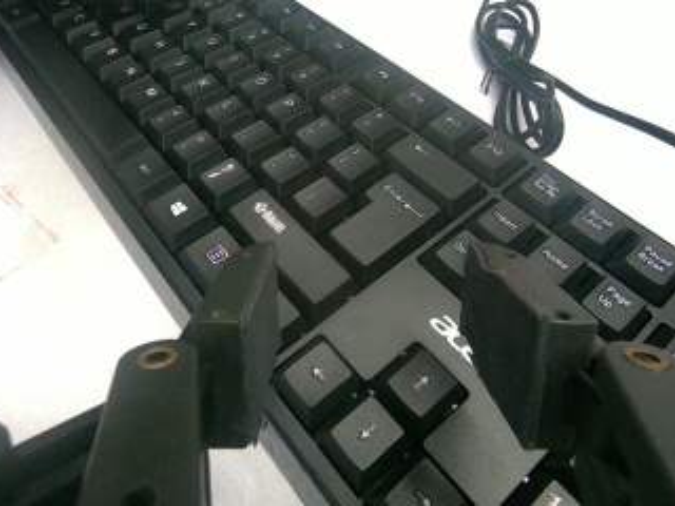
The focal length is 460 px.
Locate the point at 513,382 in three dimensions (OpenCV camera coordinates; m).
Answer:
(0.030, 0.022, 0.080)

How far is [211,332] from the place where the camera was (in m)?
0.07

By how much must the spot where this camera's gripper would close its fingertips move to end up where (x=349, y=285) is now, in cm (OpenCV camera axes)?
(-0.4, 0.3, 2.2)

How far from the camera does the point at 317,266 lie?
136 millimetres

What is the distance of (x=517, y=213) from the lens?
146 millimetres

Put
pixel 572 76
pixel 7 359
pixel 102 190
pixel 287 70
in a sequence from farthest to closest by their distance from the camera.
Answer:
pixel 572 76
pixel 287 70
pixel 102 190
pixel 7 359

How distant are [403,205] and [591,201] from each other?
62 mm

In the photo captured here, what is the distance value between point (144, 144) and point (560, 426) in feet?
0.52

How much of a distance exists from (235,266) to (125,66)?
0.502 feet

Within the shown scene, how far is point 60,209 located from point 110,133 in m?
0.04

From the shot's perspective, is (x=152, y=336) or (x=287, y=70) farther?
(x=287, y=70)

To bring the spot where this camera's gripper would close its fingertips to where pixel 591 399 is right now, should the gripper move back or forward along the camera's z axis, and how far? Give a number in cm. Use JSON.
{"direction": "back", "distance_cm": 4.4}

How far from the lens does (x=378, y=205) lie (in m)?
0.15

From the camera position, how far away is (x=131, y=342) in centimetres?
14.3

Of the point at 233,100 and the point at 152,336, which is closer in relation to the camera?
the point at 152,336

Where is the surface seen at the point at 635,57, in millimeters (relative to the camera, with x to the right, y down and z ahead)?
(156, -102, 240)

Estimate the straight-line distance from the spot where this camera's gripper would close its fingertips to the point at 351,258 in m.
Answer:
0.03

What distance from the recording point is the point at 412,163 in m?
0.16

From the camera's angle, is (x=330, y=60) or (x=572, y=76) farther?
(x=572, y=76)

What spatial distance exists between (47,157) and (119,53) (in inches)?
2.15

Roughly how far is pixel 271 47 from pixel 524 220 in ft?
0.43

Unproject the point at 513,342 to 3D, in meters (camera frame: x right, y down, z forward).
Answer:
(0.030, 0.015, 0.079)

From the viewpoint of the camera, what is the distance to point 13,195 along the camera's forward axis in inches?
6.97

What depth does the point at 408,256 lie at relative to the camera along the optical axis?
0.14m

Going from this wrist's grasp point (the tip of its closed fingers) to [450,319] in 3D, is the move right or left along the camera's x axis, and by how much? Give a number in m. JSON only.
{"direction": "right", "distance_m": 0.025}

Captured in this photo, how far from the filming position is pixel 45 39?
0.21 m

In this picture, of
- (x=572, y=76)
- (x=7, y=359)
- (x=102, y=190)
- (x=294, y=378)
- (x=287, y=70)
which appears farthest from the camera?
(x=572, y=76)
